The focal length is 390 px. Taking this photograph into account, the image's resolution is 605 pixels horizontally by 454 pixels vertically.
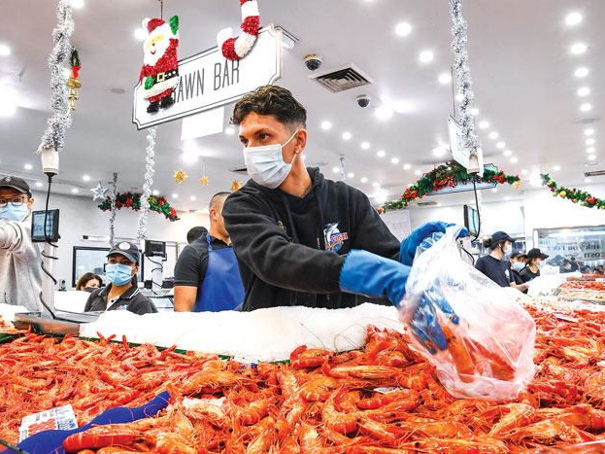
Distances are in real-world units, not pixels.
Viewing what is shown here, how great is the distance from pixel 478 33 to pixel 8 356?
18.6ft

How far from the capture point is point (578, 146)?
31.8 feet

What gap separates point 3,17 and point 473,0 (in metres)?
5.19

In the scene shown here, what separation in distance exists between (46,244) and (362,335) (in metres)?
2.03

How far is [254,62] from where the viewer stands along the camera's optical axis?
2364 mm

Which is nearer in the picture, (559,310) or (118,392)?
(118,392)

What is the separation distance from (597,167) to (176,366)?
1419 cm

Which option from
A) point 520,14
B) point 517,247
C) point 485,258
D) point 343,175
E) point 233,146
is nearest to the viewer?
point 520,14

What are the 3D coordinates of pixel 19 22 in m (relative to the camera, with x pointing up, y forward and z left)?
(2.31, 4.42, 3.20)

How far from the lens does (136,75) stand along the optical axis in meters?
5.71

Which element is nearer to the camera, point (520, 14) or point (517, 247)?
point (520, 14)

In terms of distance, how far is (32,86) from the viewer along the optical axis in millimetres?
5903

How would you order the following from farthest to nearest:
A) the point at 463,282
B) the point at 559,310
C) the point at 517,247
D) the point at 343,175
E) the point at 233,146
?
the point at 517,247 → the point at 343,175 → the point at 233,146 → the point at 559,310 → the point at 463,282

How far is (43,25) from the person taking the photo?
4.50m

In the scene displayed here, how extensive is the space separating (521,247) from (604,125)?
8.21 meters

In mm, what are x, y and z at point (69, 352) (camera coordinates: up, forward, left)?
(-482, 1504, 897)

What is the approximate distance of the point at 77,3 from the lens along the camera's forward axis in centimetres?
411

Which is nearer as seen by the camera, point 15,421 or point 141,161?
point 15,421

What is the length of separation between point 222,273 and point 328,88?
4.32 m

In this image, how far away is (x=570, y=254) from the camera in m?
14.5

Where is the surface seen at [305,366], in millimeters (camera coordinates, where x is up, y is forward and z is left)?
(-402, 1131, -8)

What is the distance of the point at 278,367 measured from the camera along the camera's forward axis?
1.11 m

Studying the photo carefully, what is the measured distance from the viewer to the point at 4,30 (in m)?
4.57
